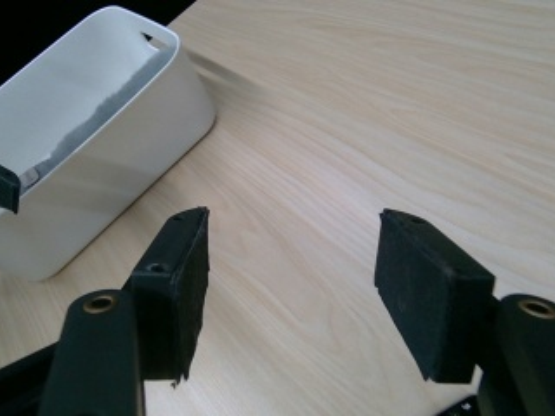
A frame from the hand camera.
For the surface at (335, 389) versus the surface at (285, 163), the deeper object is the surface at (285, 163).
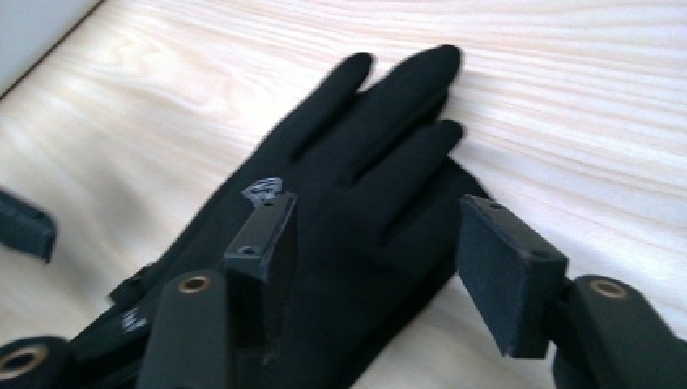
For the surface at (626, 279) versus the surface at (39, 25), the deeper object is the surface at (39, 25).
